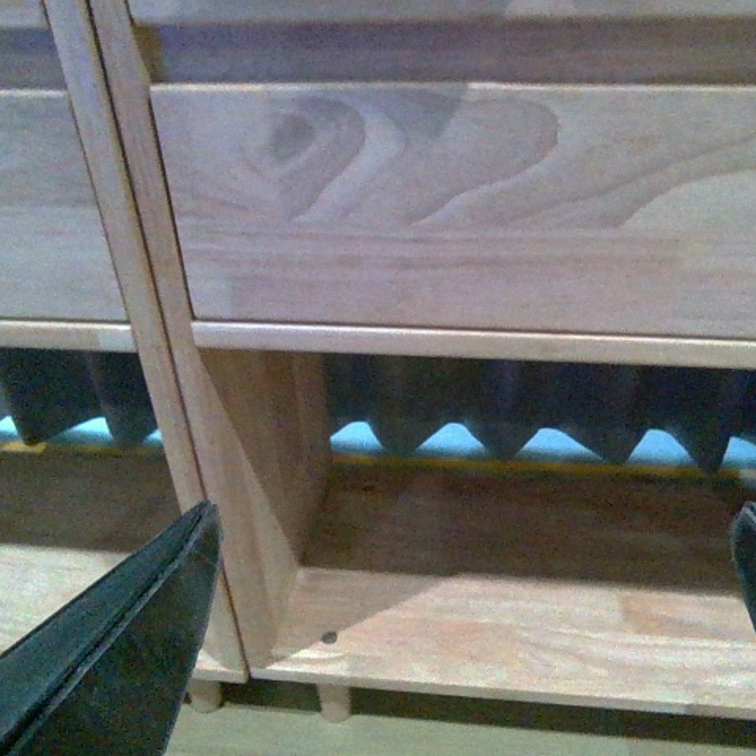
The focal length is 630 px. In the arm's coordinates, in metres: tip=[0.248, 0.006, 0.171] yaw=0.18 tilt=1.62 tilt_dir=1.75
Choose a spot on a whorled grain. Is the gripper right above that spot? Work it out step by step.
Whorled grain: at (391, 142)
Where the gripper would land: below the image
Error right in the image ≈ -0.022 m
Error up in the image ≈ 0.254 m
Image right, in the arm's axes = (cos(yaw), sin(yaw)) = (cos(0.18), sin(0.18)) = (0.984, 0.179)
Image up, in the arm's axes = (-sin(yaw), cos(yaw)) = (-0.179, 0.984)
Move = error right × image right + error up × image up = -0.022 × (0.984, 0.179) + 0.254 × (-0.179, 0.984) = (-0.067, 0.246) m
New position = tip + move = (0.248, 0.006) + (-0.067, 0.246) = (0.181, 0.252) m
Distance to move = √((-0.067)² + 0.246²) = 0.255 m
Lined up (within 0.02 m)? 0.255 ≥ 0.02, so no
